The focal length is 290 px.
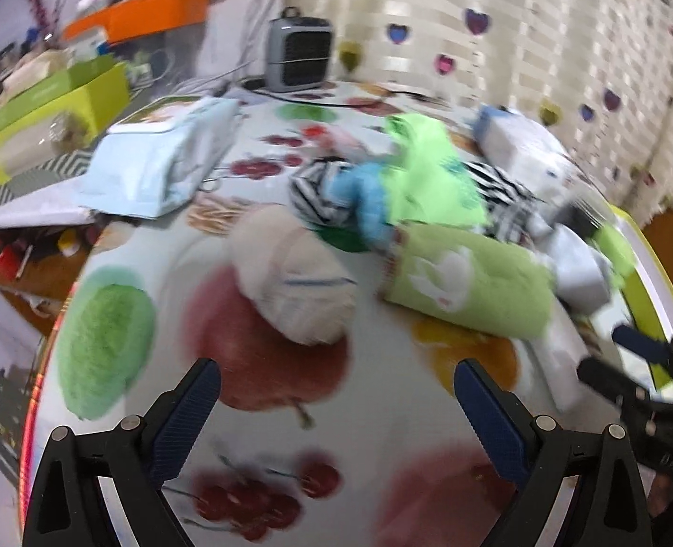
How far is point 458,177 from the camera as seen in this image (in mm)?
189

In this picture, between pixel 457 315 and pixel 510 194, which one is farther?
pixel 510 194

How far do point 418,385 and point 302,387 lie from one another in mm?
62

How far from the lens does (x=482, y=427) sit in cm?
8.1

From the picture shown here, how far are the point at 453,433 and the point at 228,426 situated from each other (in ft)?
0.38

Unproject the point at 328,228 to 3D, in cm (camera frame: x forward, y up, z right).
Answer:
(21.0, 3.2, -0.6)

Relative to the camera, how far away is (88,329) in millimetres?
132

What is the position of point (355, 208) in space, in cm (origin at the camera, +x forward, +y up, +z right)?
(19.1, 4.3, 1.3)

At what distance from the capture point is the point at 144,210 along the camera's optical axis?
15.6cm

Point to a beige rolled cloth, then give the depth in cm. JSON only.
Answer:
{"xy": [298, 282], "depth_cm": 12.6}

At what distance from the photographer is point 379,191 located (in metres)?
0.17

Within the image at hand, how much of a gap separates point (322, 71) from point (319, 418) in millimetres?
495

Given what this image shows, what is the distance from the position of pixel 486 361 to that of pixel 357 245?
0.12m

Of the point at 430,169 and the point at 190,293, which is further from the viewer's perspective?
the point at 430,169

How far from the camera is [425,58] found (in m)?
0.45

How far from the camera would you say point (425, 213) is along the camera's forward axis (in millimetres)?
182

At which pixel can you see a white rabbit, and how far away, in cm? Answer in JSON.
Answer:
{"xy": [456, 273], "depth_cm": 15.5}

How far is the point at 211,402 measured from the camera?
10.0 centimetres

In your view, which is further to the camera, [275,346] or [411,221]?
[411,221]

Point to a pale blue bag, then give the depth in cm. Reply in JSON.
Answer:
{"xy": [164, 158], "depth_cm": 15.9}
